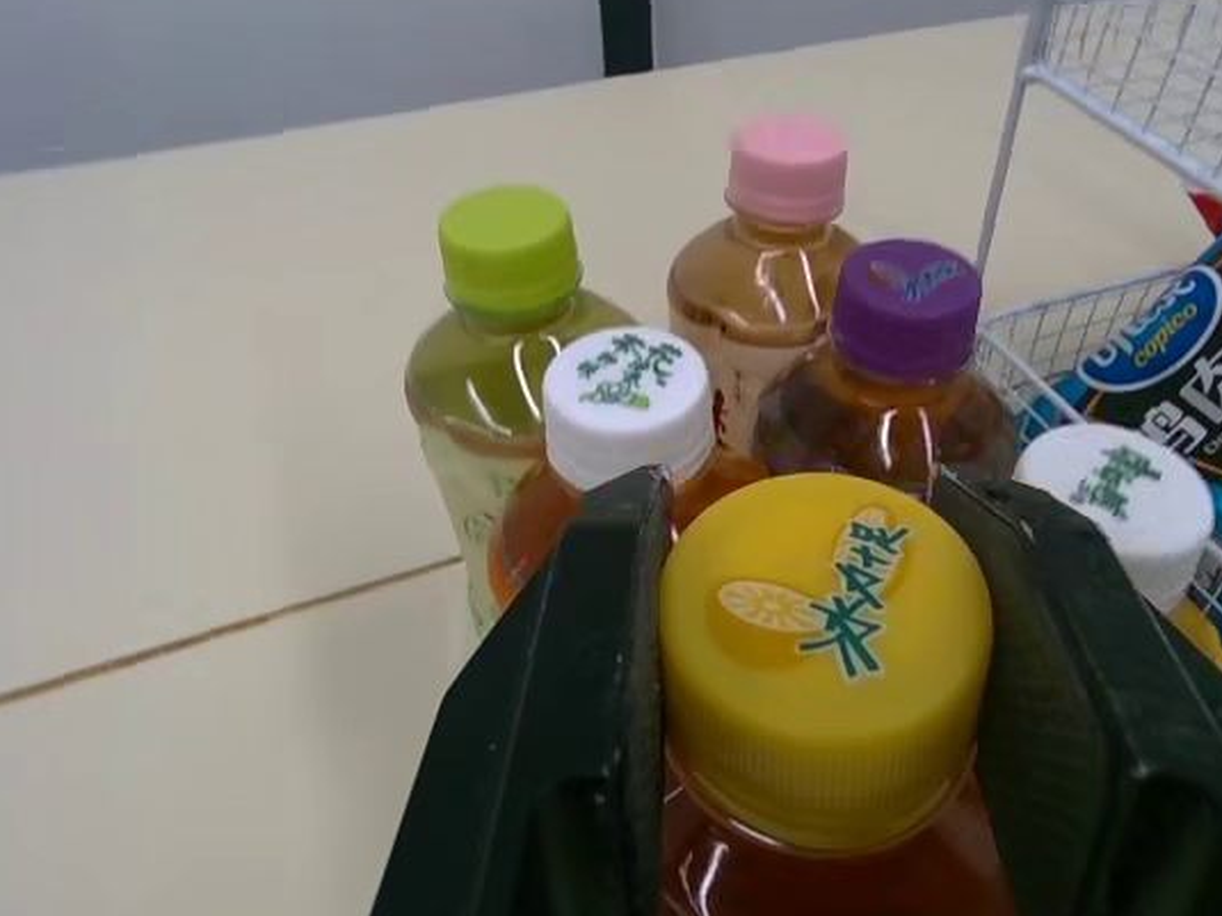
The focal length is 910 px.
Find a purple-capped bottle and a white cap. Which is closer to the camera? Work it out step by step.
Purple-capped bottle: pixel (887, 405), depth ≈ 18.6 cm
White cap: pixel (626, 389), depth ≈ 15.4 cm
Depths: 15.4 < 18.6
Closer: white cap
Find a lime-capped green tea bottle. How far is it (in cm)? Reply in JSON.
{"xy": [505, 236], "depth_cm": 19.4}
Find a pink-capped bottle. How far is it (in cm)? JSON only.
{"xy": [750, 286], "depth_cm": 23.7}
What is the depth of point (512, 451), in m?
0.204
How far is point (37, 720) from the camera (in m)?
0.273
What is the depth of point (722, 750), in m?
0.077
